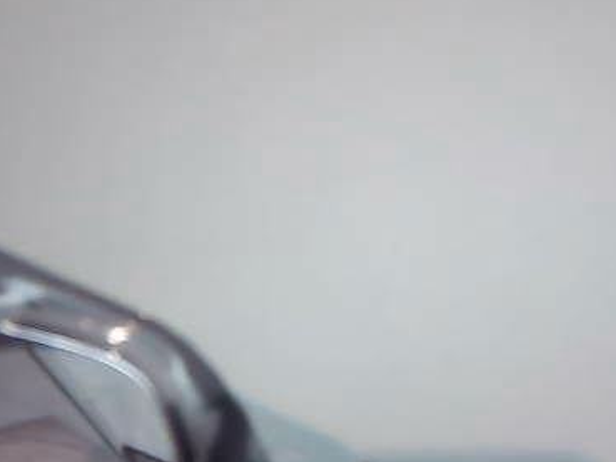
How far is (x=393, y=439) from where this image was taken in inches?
5.75

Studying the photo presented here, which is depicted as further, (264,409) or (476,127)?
(476,127)

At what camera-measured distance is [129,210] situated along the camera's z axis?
185mm

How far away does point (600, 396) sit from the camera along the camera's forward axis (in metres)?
0.14

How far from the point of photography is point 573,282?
0.16 meters

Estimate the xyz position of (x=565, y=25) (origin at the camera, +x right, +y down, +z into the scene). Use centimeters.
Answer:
(6.7, -5.4, 19.2)

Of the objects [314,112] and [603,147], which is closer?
[603,147]

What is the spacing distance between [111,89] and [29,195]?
0.118 ft

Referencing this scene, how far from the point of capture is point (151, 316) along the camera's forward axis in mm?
169

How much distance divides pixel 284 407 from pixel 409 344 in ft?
0.09

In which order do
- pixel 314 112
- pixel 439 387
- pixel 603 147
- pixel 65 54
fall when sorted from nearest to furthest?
pixel 439 387 → pixel 603 147 → pixel 314 112 → pixel 65 54

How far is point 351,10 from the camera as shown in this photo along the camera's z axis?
0.21m

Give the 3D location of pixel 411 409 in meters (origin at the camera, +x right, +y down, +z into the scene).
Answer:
(0.020, 0.035, 0.148)

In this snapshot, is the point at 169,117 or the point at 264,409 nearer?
the point at 264,409

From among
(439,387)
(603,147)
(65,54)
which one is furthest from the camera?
(65,54)

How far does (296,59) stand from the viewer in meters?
0.20

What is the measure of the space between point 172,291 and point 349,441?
0.171 ft

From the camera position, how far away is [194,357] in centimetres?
16.3

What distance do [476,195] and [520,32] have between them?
0.174 feet

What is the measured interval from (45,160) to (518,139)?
0.12m

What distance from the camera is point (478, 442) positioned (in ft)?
0.47

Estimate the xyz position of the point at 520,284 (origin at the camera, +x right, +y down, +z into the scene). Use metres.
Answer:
(0.045, 0.011, 0.158)

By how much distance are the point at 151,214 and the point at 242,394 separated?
5.2 cm
